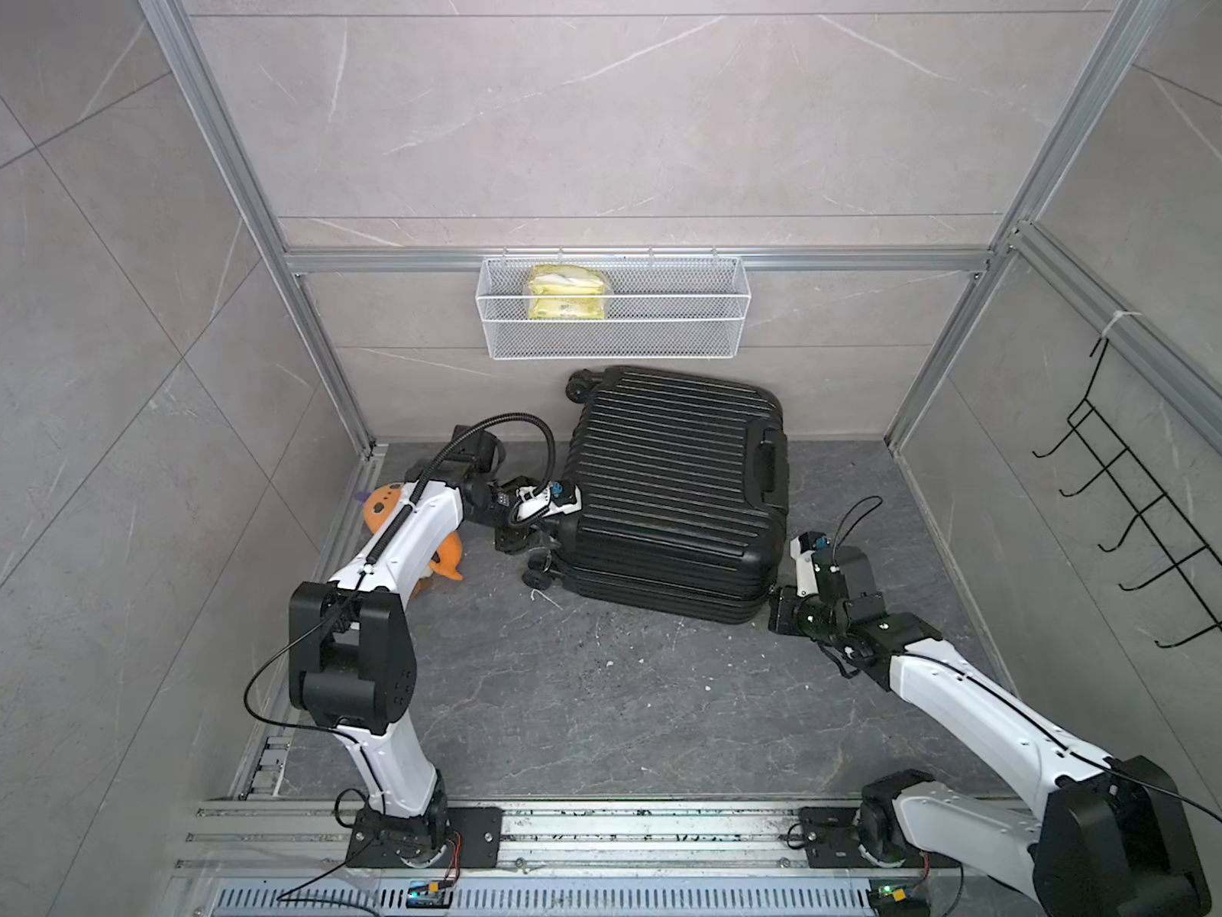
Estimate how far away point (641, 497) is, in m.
0.859
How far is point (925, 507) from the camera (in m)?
1.185
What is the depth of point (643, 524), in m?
0.825
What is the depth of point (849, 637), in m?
0.635
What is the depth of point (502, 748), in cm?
83.0
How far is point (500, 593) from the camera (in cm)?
99.6
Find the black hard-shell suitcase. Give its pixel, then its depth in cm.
(678, 485), 88.6 cm
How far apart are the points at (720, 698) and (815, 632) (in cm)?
22.4
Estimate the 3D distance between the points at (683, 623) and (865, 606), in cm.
35.9
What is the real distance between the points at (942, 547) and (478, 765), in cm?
96.0
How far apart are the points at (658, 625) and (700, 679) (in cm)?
11.1
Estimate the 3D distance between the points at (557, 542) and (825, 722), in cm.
49.5
